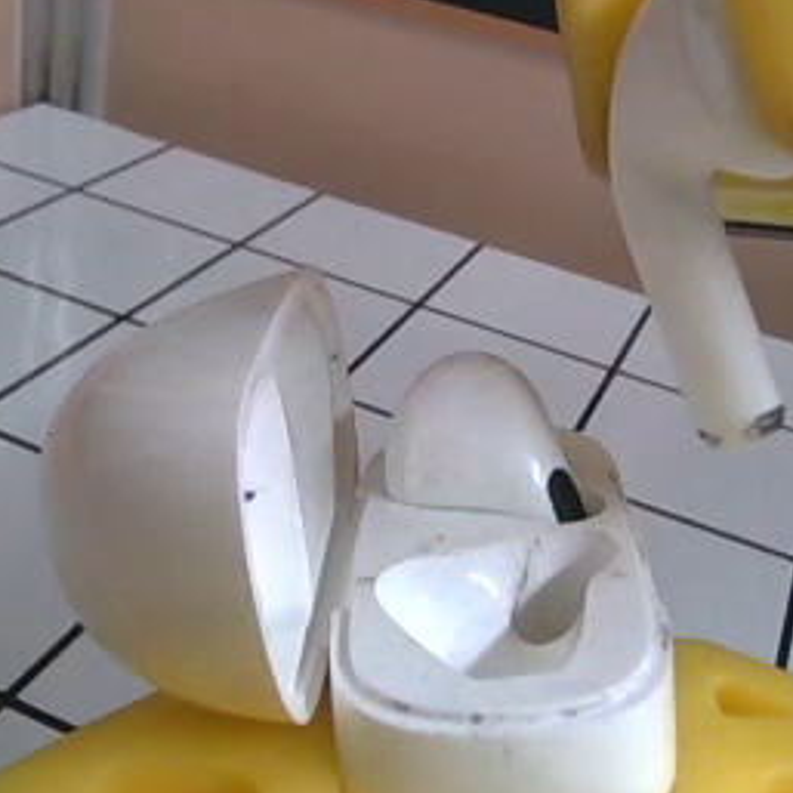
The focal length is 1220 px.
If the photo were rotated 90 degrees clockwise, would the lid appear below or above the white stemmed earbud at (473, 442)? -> Above
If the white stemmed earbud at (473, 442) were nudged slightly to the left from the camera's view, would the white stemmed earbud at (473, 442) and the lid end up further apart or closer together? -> Closer together
